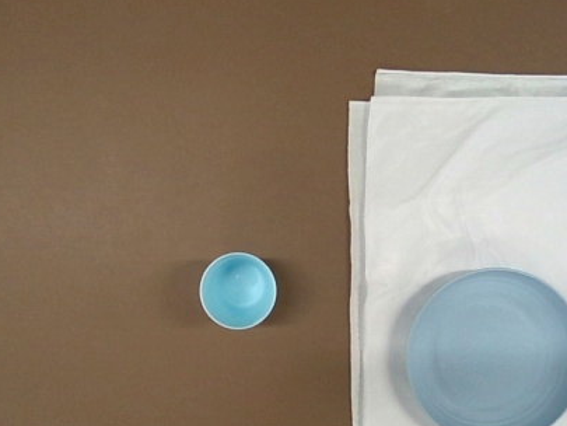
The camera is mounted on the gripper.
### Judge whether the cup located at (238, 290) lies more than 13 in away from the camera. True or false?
true

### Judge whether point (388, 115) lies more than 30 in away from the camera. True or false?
false

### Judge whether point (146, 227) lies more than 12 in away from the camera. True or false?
true

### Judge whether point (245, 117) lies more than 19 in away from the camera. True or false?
true

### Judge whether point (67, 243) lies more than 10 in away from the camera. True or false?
true

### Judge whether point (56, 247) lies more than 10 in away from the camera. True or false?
true

